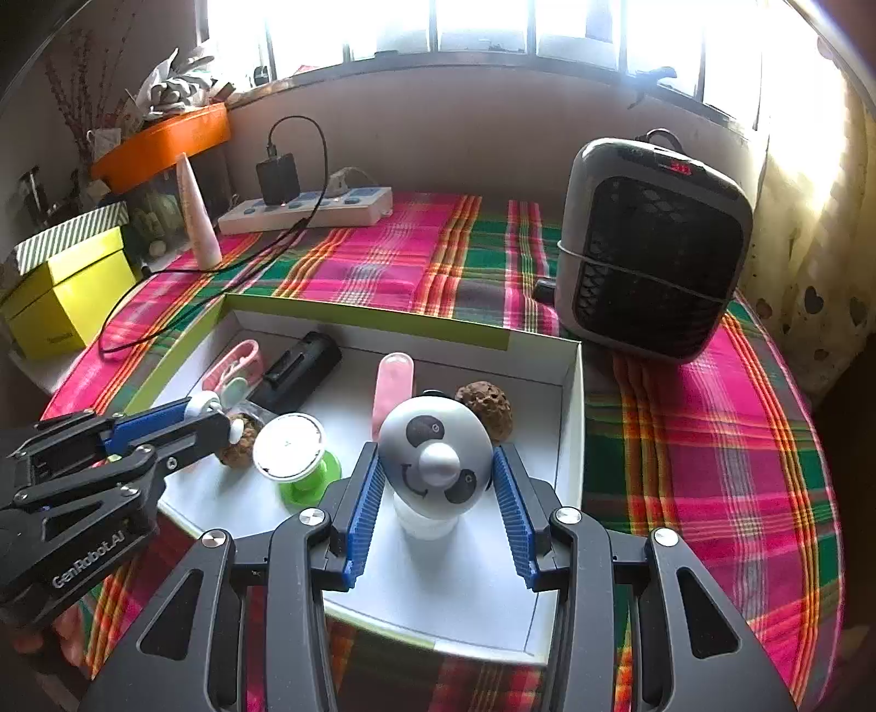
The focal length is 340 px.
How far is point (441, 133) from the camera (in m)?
0.407
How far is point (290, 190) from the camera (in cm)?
37.8
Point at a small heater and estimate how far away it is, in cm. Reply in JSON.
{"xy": [655, 238], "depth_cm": 14.1}
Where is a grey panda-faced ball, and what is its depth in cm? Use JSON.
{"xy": [433, 446], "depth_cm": 10.6}
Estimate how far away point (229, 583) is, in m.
0.054
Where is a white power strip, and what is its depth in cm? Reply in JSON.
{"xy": [363, 206], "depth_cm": 33.9}
